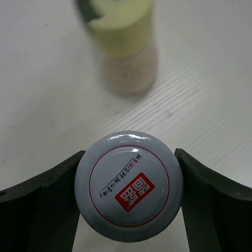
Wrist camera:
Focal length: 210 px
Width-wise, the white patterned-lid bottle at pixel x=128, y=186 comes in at 56 mm.
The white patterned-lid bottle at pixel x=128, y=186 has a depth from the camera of 102 mm.
